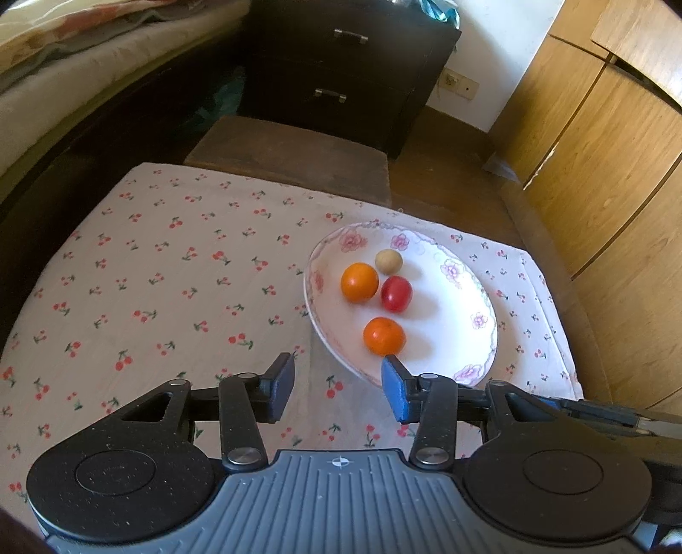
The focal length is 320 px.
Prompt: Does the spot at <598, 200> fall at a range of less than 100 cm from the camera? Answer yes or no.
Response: yes

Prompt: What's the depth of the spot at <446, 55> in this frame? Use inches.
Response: around 26.6 in

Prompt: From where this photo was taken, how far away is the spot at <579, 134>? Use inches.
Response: around 27.2 in

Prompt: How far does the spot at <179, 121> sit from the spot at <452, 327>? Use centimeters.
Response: around 57.2 cm

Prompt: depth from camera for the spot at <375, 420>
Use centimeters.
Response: around 22.6 cm

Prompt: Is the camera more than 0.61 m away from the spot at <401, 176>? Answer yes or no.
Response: yes

